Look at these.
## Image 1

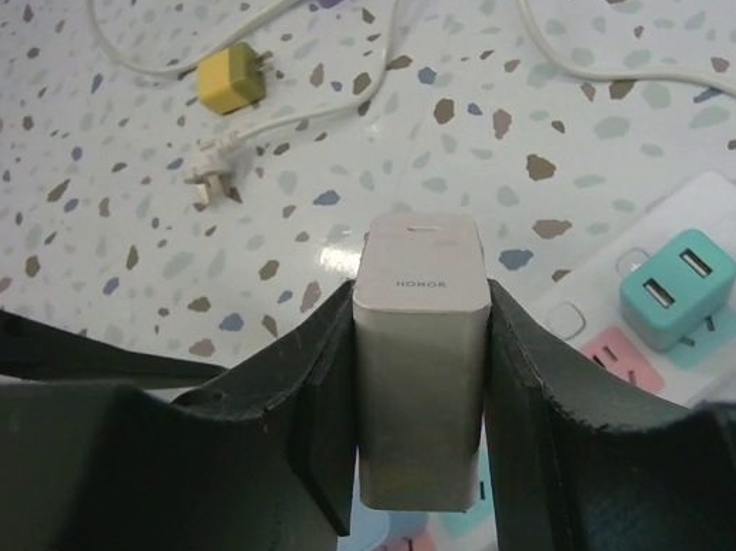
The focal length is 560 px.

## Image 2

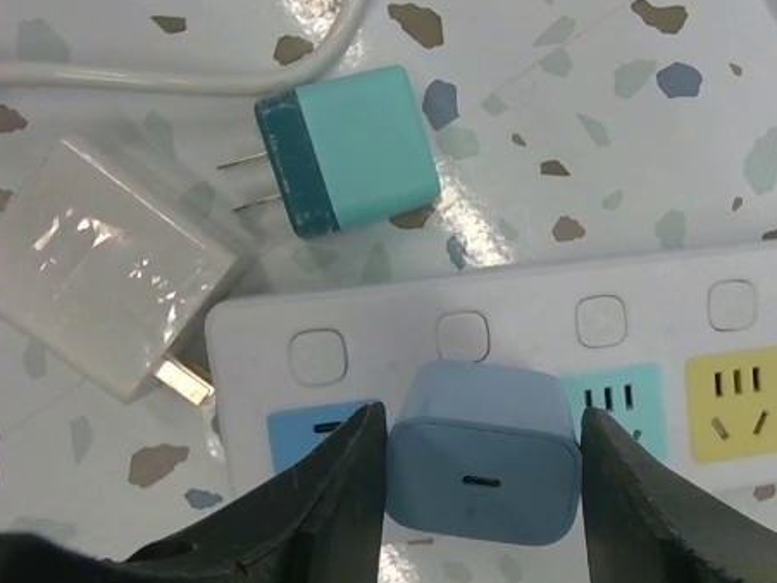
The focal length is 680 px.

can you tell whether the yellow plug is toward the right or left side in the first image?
left
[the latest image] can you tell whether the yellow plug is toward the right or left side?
right
